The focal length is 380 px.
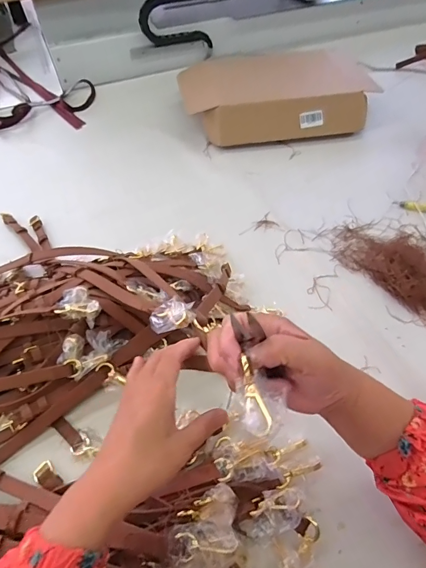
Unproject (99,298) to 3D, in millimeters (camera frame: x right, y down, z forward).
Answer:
(-149, 19, 500)

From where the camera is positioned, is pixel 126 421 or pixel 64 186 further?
pixel 64 186

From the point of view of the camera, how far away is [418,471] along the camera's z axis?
0.312 meters

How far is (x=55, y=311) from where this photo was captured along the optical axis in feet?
1.580

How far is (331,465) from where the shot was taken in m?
0.422

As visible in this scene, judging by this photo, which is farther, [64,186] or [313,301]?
[64,186]

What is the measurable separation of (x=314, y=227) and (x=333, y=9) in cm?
89.3

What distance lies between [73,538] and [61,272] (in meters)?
0.380

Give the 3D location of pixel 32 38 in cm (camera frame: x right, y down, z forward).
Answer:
(-61.5, -83.6, 129.8)

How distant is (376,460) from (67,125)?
95.8 cm

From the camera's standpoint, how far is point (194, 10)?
1031 millimetres

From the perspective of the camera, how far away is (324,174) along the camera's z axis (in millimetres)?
763

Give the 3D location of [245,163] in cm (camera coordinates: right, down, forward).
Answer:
(6.6, -24.6, 77.5)

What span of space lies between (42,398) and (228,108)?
2.075 feet

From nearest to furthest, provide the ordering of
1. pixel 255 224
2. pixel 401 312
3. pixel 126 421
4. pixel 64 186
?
pixel 126 421
pixel 401 312
pixel 255 224
pixel 64 186

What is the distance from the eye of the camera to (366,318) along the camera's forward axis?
20.95 inches

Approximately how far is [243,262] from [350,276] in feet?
0.545

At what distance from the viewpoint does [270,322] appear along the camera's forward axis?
31.6 centimetres

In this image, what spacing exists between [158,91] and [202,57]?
7.57 inches

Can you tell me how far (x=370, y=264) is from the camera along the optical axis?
1.920ft

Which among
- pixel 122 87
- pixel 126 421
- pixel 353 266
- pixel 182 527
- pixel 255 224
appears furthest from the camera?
pixel 122 87

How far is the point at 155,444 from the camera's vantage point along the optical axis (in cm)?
30.1
